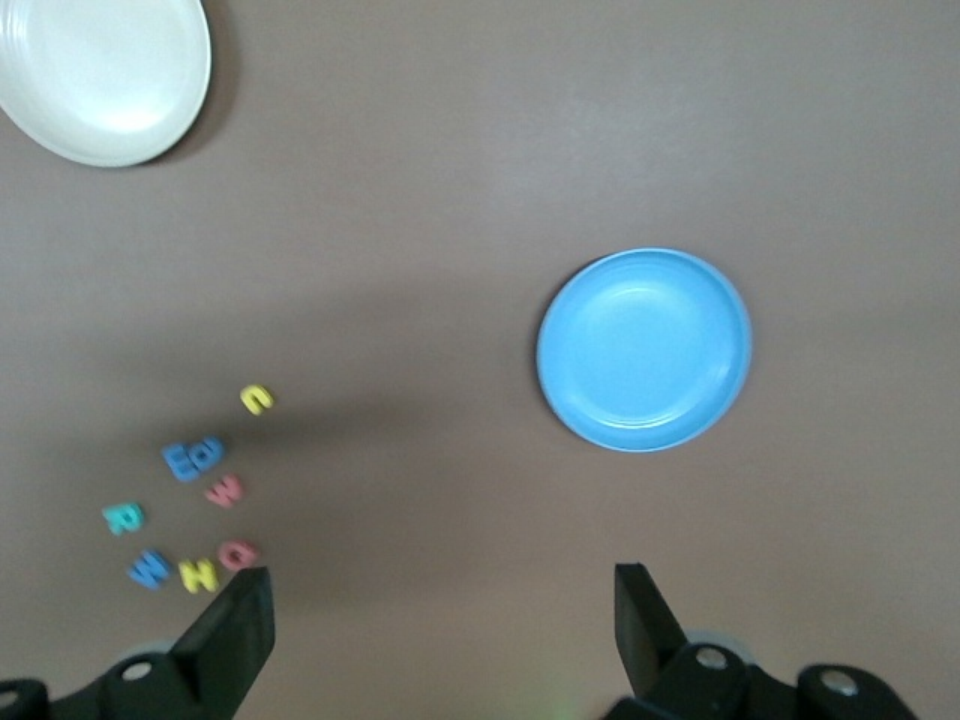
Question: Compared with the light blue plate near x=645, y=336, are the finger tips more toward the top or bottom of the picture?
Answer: Bottom.

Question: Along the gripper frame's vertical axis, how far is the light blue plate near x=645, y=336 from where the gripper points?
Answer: Up by 3.8 cm.

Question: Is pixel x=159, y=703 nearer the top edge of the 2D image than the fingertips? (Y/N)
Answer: N.

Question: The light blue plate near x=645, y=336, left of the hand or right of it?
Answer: Right.

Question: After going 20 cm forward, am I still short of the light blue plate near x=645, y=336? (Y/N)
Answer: Y.

